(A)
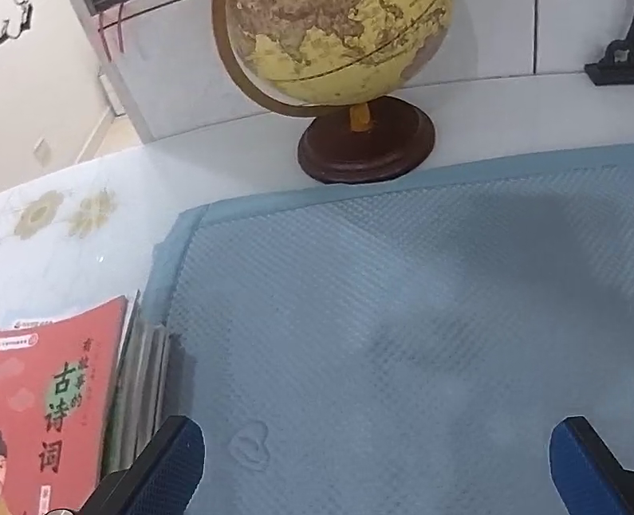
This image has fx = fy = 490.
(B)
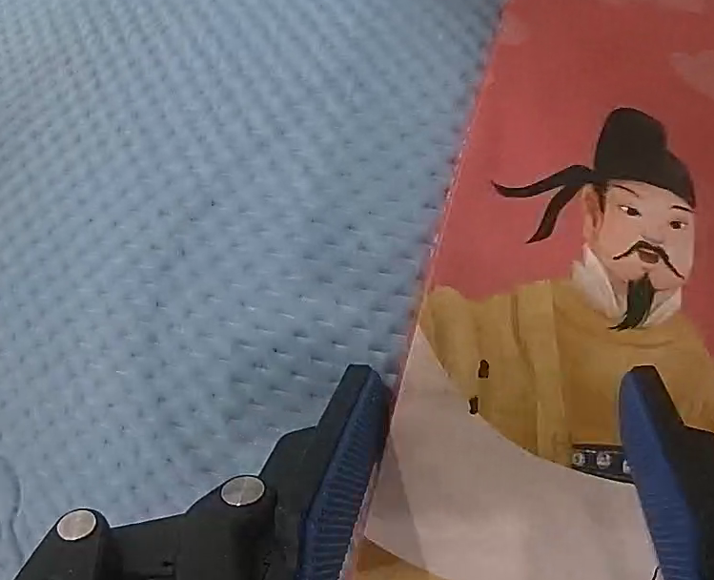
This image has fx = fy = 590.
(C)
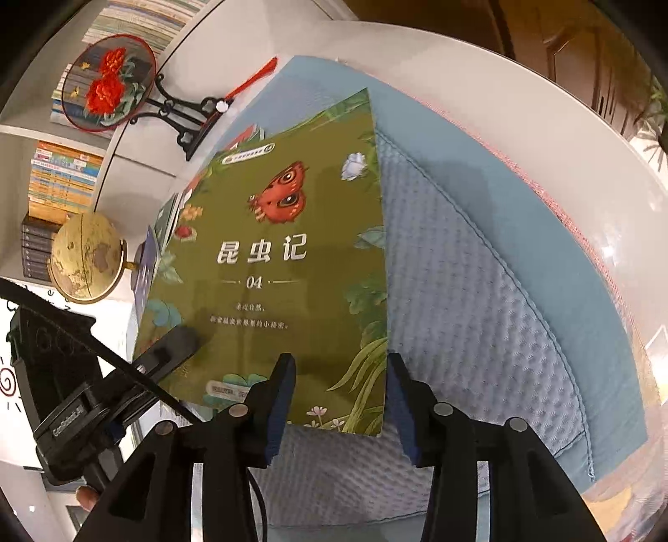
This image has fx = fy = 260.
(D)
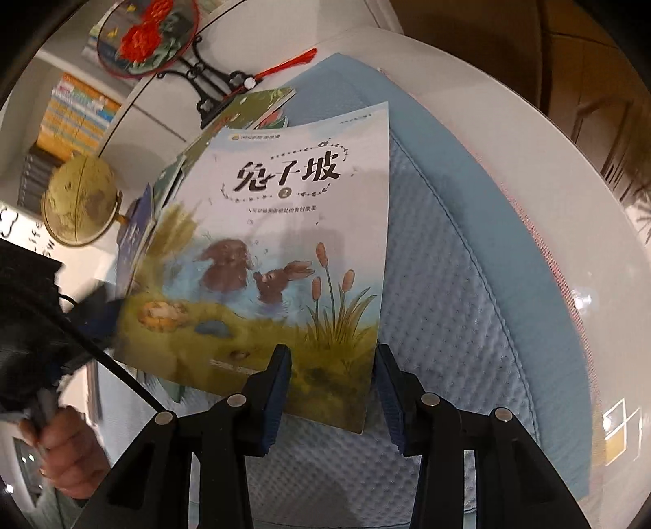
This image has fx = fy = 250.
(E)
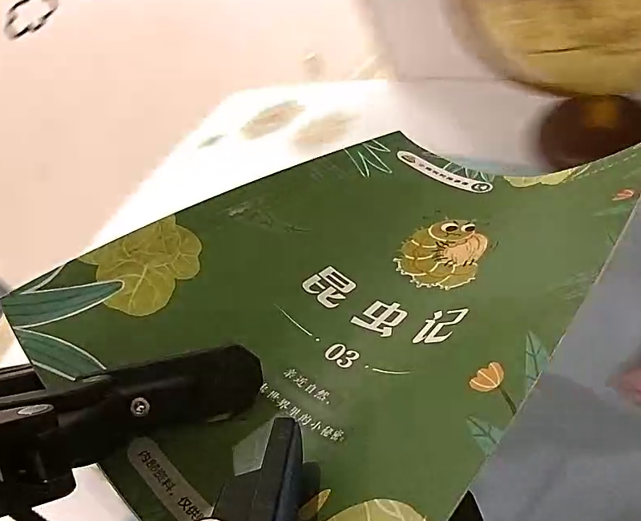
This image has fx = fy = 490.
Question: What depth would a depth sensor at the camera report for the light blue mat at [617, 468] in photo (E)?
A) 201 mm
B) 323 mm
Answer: A

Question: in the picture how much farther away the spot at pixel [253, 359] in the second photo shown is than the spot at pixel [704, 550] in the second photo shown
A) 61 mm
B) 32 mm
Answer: A

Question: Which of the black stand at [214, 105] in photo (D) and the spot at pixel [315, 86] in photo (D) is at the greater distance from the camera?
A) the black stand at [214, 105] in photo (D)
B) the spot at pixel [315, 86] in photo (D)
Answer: A

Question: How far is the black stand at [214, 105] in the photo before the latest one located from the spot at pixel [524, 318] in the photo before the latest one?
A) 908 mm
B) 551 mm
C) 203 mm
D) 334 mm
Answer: B

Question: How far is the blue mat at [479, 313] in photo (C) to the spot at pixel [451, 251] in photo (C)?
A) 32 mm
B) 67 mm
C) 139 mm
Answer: A

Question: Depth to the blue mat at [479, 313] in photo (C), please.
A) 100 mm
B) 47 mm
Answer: A

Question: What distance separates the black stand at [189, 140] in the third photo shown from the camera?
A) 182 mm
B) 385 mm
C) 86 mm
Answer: B

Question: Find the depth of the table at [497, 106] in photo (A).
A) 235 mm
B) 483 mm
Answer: B

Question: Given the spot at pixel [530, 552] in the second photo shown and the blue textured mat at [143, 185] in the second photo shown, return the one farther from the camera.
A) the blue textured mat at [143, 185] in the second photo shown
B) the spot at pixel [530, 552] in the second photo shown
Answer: A

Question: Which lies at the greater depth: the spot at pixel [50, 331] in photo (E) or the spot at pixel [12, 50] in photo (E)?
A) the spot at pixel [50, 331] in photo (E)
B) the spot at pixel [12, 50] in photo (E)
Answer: B

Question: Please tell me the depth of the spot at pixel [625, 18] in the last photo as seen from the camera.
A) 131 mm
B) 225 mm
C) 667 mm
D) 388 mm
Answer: B

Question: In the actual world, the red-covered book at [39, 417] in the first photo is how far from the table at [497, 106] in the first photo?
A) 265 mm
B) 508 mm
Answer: B

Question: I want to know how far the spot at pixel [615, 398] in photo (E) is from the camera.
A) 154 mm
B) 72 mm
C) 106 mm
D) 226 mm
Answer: D

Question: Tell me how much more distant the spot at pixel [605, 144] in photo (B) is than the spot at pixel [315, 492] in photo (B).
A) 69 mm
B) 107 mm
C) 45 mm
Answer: C

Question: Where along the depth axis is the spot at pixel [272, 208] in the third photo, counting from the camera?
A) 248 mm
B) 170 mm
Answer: B

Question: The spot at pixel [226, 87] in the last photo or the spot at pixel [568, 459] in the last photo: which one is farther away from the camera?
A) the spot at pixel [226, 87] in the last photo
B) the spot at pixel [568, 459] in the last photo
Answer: A

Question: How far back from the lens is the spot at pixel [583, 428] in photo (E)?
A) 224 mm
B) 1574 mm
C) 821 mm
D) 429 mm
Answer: A

